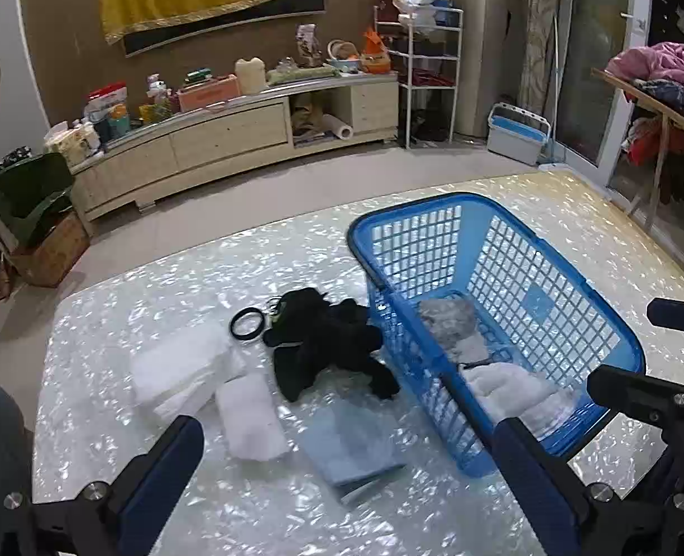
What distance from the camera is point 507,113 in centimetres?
170.1

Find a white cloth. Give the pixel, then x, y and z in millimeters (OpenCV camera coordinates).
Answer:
[513,390], at (164, 103, 282)

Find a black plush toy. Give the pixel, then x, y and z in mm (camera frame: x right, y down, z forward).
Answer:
[329,340], at (-12, 62, 341)

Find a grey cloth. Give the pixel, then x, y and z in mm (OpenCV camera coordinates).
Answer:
(446, 317), at (121, 44, 380)

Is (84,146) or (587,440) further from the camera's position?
(84,146)

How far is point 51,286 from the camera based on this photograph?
1128 mm

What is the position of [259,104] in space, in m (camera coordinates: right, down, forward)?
(-0.371, -0.796, 1.387)

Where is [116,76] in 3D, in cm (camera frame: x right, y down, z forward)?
(-111.9, -105.6, 122.3)

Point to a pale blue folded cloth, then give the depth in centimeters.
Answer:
[357,446], 29.2 centimeters

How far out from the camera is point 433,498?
0.824 ft

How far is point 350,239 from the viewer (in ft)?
1.00

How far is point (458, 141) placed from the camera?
184.7 cm

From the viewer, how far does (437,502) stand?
0.25m

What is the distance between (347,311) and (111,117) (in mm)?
1490

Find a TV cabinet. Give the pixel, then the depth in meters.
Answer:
[229, 138], 1.437 meters

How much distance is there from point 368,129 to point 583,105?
1.41 meters

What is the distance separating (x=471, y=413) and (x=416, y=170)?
5.074 feet

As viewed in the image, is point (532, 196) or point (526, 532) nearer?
point (526, 532)

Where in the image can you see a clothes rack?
[675,110]

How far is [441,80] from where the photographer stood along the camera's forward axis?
5.322 feet

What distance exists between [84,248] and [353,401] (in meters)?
1.60

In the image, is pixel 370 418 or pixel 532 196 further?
pixel 532 196

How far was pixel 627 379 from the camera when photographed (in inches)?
3.92
